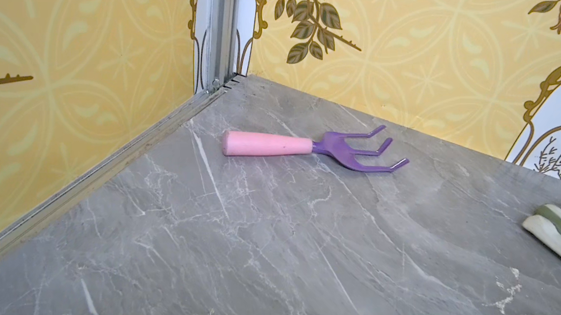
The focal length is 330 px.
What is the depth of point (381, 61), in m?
0.486
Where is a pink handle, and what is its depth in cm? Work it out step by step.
Location: (239, 143)
Opposite edges: (222, 143), (312, 143)
Apparent span = 312 - 222 = 90 px
Actual span: about 10.3 cm
Depth = focal length * actual span / apparent span = 330 * 10.3 / 90 = 37.8 cm
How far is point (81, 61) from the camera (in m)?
0.310
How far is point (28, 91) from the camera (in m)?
0.270
